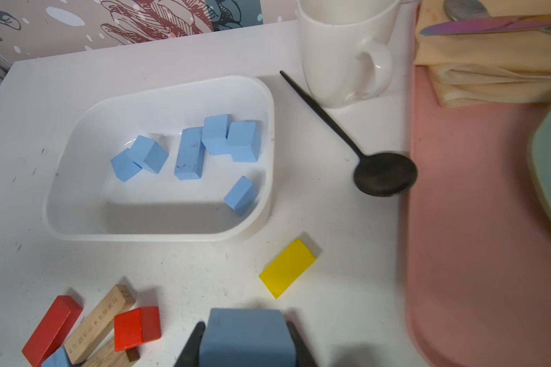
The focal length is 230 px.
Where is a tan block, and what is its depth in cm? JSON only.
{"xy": [99, 324], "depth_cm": 23.6}
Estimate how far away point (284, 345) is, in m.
0.075
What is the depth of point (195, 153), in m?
0.276
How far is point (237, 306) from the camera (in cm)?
22.2
